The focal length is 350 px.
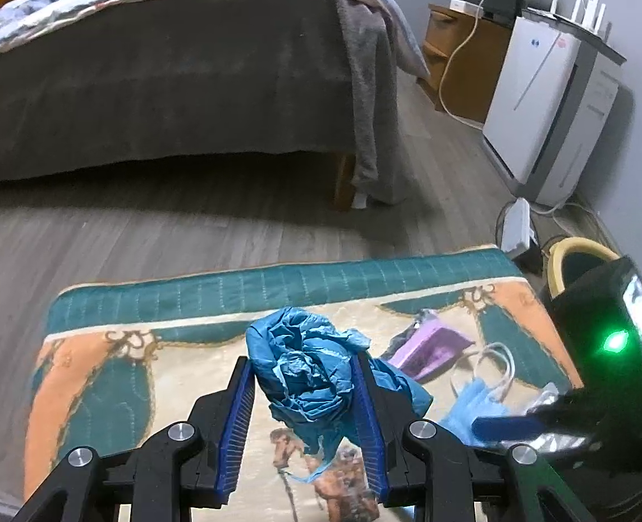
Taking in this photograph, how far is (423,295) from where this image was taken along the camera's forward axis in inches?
12.69

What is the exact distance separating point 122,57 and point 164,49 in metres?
0.100

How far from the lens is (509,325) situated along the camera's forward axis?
310mm

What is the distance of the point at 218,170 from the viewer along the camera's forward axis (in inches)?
33.80

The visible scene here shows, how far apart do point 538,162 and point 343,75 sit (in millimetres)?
703

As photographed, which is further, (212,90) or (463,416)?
(212,90)

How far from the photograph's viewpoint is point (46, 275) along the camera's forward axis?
562mm

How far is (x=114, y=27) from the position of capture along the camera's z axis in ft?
1.620

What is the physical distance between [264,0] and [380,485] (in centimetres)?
68.7

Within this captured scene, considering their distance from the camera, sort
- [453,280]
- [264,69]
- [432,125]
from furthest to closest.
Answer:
[432,125] > [264,69] > [453,280]

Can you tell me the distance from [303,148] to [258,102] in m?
0.133

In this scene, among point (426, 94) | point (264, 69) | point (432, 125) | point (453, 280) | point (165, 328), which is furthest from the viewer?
point (426, 94)

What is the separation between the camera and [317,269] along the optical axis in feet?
1.076

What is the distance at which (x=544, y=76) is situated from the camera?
2.510 feet

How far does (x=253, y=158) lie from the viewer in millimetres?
916

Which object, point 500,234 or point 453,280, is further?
point 500,234

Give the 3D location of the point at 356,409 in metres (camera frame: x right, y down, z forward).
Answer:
(0.012, 0.047, 0.103)

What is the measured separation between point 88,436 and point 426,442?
25.3 centimetres

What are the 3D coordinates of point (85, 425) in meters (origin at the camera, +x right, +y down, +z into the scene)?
(-0.182, 0.125, 0.199)

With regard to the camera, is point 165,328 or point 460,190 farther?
point 460,190

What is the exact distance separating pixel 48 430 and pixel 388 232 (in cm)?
70.8

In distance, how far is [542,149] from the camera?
33.47 inches

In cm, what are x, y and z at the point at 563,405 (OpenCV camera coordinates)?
(15.6, 8.8, 16.6)
